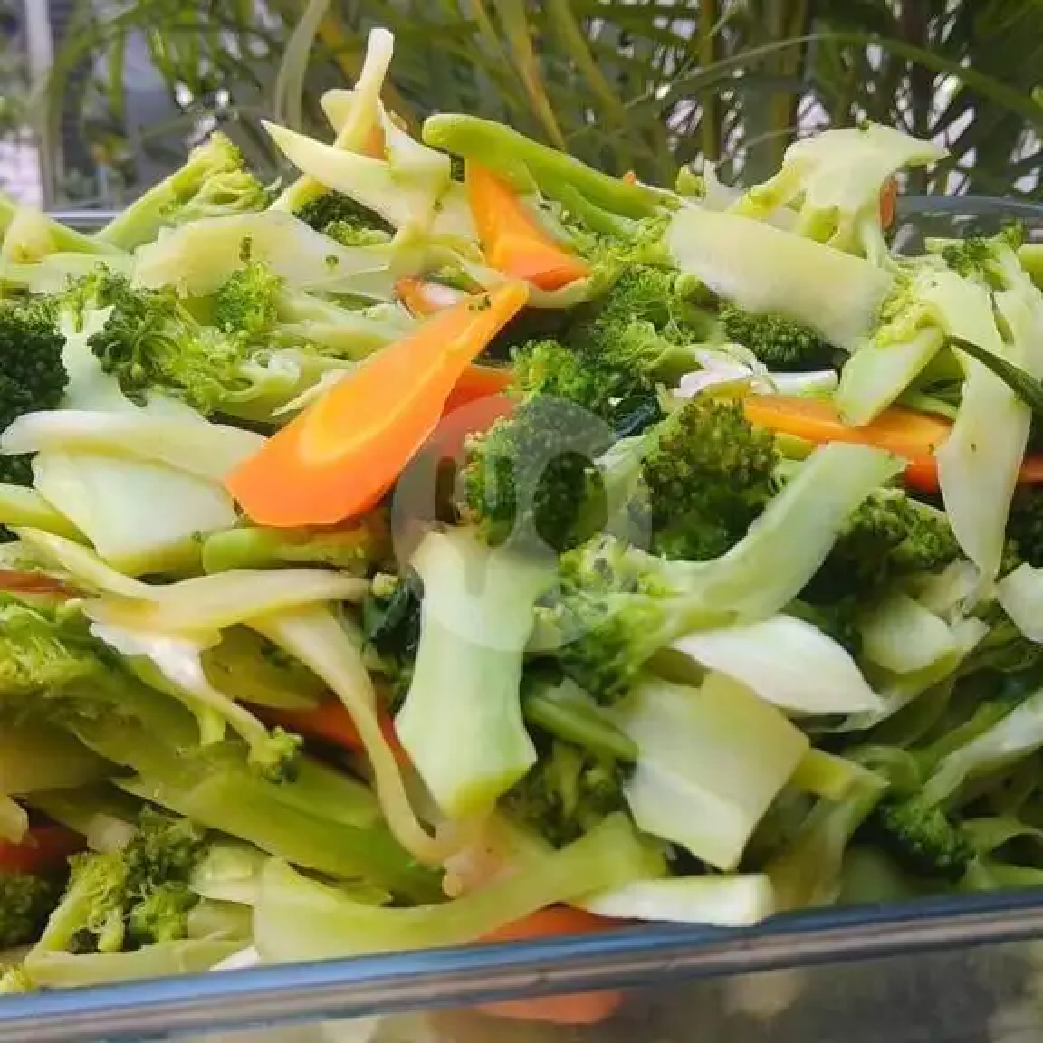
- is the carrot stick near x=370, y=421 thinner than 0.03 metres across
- Yes
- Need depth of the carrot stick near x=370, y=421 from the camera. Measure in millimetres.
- ~389 millimetres
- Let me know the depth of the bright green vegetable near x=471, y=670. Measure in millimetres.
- ~358 millimetres
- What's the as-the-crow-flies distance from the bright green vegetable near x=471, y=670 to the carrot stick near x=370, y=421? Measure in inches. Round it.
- ~2 inches
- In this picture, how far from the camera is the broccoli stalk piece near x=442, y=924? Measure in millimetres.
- ~351 millimetres
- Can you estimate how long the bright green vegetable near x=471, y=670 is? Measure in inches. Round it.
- ~2 inches
